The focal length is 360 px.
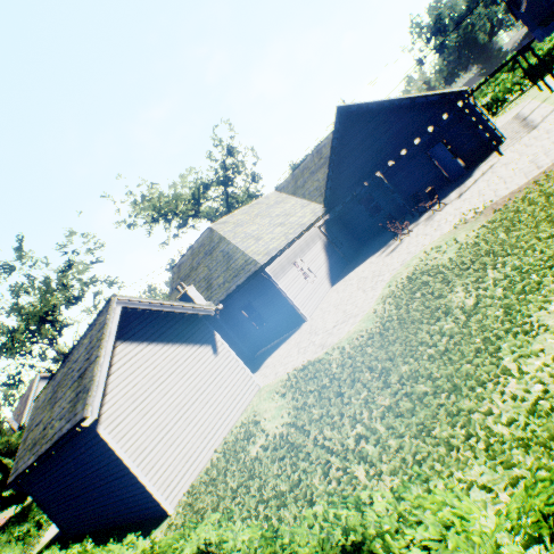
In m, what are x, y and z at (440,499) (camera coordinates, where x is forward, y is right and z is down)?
(2.08, 0.90, 1.23)

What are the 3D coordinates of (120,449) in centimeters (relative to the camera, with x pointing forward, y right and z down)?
(968, -421, 460)

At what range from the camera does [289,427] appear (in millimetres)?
8931

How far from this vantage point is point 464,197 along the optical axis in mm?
15816

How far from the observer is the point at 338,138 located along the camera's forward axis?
912 inches

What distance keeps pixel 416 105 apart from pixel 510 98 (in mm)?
22377

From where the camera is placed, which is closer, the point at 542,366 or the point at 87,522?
the point at 542,366

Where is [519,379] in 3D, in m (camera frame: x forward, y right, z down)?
(5.00, 3.20, 1.35)

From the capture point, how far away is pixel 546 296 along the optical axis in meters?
6.05

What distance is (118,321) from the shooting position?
452 inches

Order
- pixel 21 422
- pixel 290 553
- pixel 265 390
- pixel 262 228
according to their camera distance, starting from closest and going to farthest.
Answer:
pixel 290 553 < pixel 265 390 < pixel 262 228 < pixel 21 422

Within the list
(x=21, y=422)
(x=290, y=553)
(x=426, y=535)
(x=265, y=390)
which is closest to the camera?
(x=426, y=535)

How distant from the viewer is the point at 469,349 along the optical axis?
6293mm

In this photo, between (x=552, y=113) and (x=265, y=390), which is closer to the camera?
(x=265, y=390)

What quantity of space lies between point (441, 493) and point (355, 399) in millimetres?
5912

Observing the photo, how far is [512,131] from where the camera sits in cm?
2071

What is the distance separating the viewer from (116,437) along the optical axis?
9794 millimetres

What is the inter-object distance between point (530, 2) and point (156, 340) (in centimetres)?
7534

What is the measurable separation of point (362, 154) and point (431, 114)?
433 cm

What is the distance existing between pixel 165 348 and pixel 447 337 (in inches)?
339

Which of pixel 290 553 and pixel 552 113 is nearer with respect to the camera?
pixel 290 553

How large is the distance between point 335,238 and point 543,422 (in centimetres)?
2047

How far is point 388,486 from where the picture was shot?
5107 millimetres
